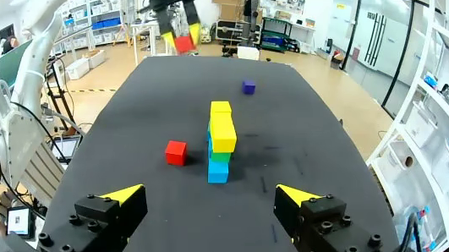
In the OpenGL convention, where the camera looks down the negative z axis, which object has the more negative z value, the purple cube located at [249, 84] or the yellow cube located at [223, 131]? the purple cube
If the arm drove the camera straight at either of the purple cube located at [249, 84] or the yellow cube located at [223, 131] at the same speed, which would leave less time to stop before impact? the yellow cube
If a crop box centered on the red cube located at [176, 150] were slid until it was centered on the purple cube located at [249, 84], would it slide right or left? right
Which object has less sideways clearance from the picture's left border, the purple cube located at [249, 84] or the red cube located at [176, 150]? the red cube
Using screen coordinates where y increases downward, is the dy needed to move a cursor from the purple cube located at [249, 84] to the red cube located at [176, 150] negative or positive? positive
